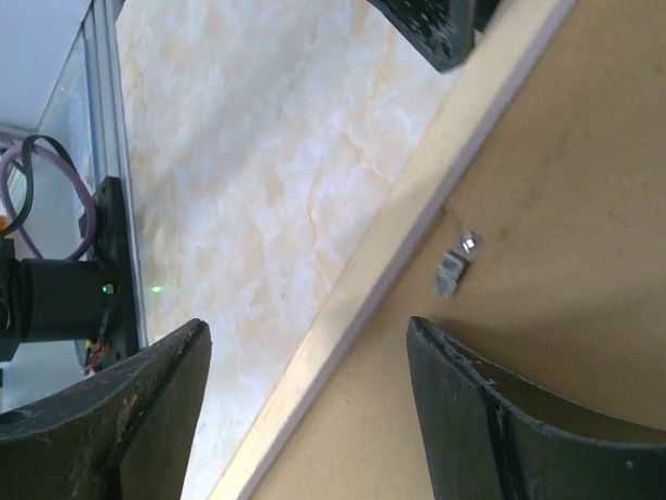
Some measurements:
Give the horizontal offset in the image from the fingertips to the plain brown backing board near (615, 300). Right by 2.9 in.
